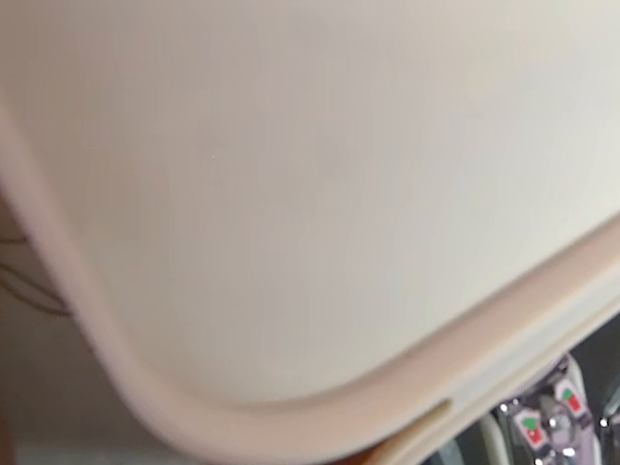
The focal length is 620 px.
Q: i need the depth for the point at <501, 233>
A: About 7.6 centimeters.
Q: What's the distance between the point at <410, 196> and the point at <242, 179>?
A: About 1.9 centimeters.
Q: Please report the distance between the lens and the point at <91, 425>.
A: About 7.6 centimeters.
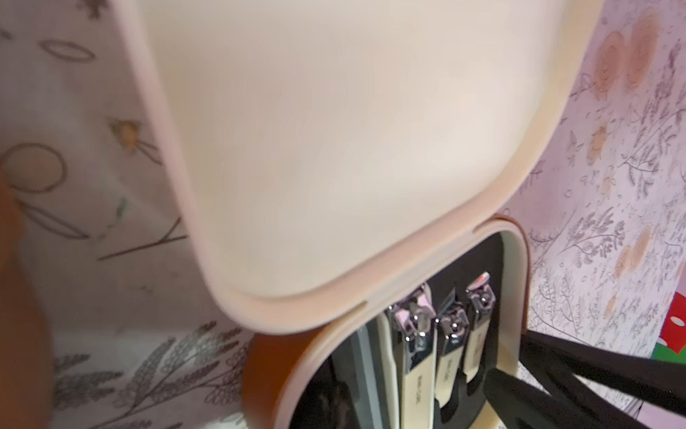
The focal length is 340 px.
Q: i need the depth for the point at <345, 77>
A: About 6.1 centimeters.
Q: What's the distance between the point at <132, 349> and the point at <310, 400>?
A: About 4.1 centimeters.
Q: Please report the distance between the lens and the point at <569, 159>.
A: About 16.7 centimeters.
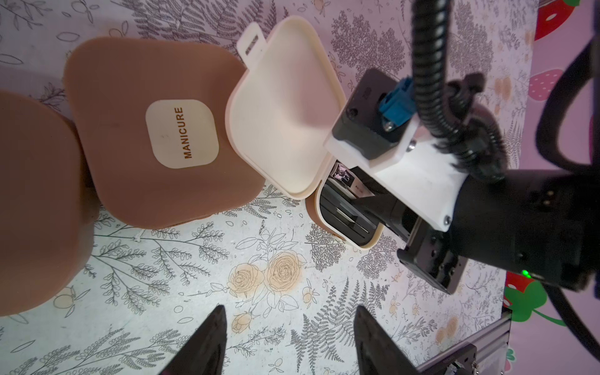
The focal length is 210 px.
Q: i need the depth for the point at <166, 330>
A: About 16.2 centimeters.
Q: What's the distance between the point at <196, 37> and the point at <371, 57>?
A: About 17.9 centimeters.
Q: Please report the distance between the lens and the point at <248, 257>.
A: About 18.9 centimeters.
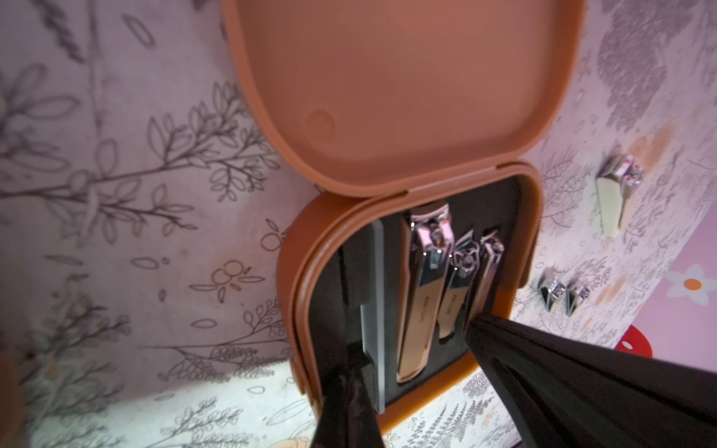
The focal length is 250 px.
Q: i need the depth for the point at <161, 290>
A: About 6.5 centimeters.
Q: What's the distance between the point at <581, 157> and the point at <443, 378>?
A: About 13.5 centimeters.
Q: Please report the distance between the lens and the point at <578, 199>.
A: About 15.4 centimeters.
